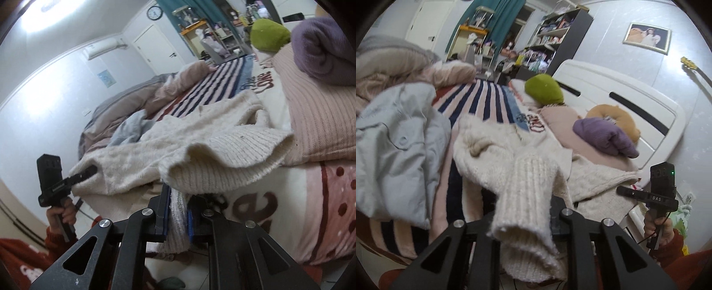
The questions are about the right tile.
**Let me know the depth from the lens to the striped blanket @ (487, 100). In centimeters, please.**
78.6

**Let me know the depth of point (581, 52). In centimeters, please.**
134.8

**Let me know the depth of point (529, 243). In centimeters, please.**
5.4

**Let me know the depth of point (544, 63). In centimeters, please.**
164.0

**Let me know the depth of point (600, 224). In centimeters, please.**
6.9

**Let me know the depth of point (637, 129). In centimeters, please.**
64.5

